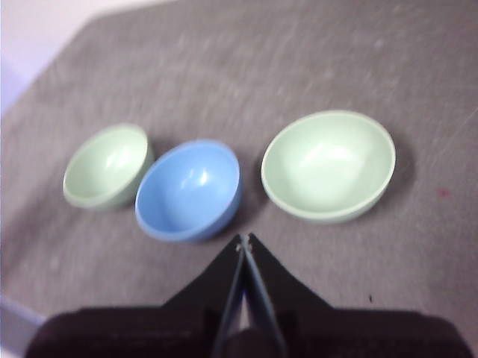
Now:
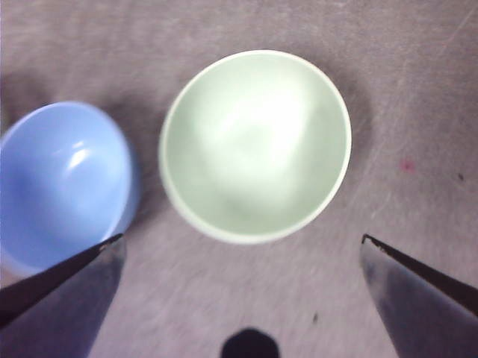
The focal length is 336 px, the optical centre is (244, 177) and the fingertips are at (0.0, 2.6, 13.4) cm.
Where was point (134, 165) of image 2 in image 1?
[240, 181]
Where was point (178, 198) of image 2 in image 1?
[272, 194]
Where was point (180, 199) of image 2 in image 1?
[272, 195]
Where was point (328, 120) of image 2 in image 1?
[380, 156]
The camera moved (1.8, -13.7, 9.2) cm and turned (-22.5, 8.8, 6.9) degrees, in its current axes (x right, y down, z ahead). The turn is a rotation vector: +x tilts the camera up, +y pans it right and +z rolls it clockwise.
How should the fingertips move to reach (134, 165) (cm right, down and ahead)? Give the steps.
Same point in image 1: (240, 181)
Lens distortion: small
Corrected for the turn = (240, 181) rotated by (22.5, -8.8, -6.9) degrees = (177, 45)
Shift in y = 45 − 165 = -120 px
Pixels from centre = 45 − 177 = -132 px
Depth = (focal length × move down − pixels from centre × move ahead) / shift = (336 × (-13.7) − (-132) × 9.2) / (-120) = (-4603.2 − (-1214.4)) / (-120) = -3388.8 / (-120) = 28.2 cm
Right of the camera = (x − centre x) × depth / focal length = (134 − 244) × 28.2 / 336 = -9.2 cm
Down from the camera = (y − centre y) × depth / focal length = (165 − 177) × 28.2 / 336 = -1.0 cm
Offset = (right, down, depth) − fingertips = (-9.2, -1.0, 28.2) − (0.0, 2.6, 13.4) = (-9.2, -3.6, 14.8) cm
Would the fingertips close on that exact spot? no
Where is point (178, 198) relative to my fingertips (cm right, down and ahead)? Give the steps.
Same point in image 1: (272, 194)
Lens distortion: small
Corrected for the turn = (272, 194) rotated by (22.5, -8.8, -6.9) degrees = (213, 57)
Shift in y = 57 − 198 = -141 px
Pixels from centre = 57 − 177 = -120 px
Depth = (focal length × move down − pixels from centre × move ahead) / shift = (336 × (-13.7) − (-120) × 9.2) / (-141) = (-4603.2 − (-1104)) / (-141) = -3499.2 / (-141) = 24.8 cm
Right of the camera = (x − centre x) × depth / focal length = (178 − 244) × 24.8 / 336 = -4.9 cm
Down from the camera = (y − centre y) × depth / focal length = (198 − 177) × 24.8 / 336 = 1.6 cm
Offset = (right, down, depth) − fingertips = (-4.9, 1.6, 24.8) − (0.0, 2.6, 13.4) = (-4.9, -1.0, 11.4) cm
Would the fingertips close on that exact spot? no
